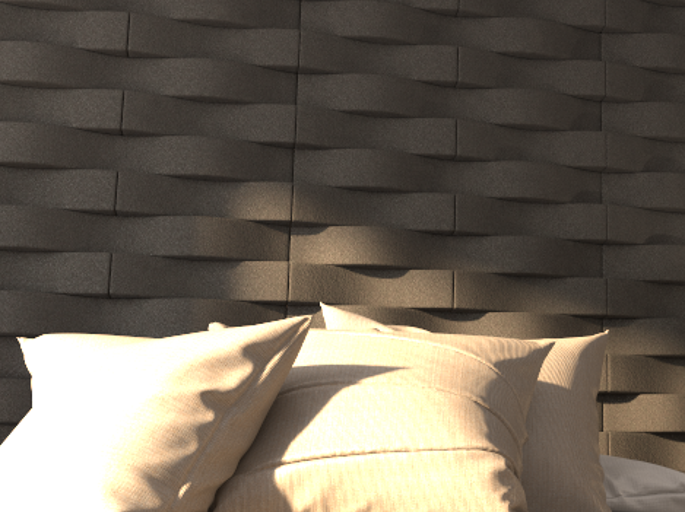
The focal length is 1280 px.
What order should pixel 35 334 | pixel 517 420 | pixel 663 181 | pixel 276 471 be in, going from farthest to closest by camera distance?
pixel 663 181 → pixel 35 334 → pixel 517 420 → pixel 276 471

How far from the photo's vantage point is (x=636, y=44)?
344 centimetres

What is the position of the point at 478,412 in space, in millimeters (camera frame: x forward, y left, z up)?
(2181, -226, -265)

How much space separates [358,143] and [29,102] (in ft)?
2.51

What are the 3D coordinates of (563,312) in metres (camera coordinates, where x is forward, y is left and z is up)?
(3.27, -0.56, -0.15)

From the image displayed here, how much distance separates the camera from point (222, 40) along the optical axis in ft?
11.0

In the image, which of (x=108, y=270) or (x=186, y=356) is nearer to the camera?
(x=186, y=356)

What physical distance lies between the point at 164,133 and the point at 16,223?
391 millimetres

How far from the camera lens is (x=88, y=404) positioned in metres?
2.09

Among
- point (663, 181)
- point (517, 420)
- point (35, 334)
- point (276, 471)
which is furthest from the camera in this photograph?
point (663, 181)

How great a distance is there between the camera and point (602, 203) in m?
3.37

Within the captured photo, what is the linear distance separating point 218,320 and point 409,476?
3.88 ft

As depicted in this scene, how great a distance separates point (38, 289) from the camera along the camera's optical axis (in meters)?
3.19

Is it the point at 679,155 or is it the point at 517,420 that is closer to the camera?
the point at 517,420

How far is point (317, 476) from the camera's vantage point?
2082 mm

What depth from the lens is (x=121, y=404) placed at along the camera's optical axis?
2.06m

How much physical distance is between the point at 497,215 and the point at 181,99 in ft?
2.68

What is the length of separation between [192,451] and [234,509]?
0.41 ft

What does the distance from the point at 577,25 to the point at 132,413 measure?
1.89m

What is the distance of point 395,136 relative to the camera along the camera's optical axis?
132 inches

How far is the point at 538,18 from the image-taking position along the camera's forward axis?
3.45 metres

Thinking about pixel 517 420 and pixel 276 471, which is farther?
pixel 517 420

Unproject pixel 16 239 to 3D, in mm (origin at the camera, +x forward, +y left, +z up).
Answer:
(3173, 720, 36)
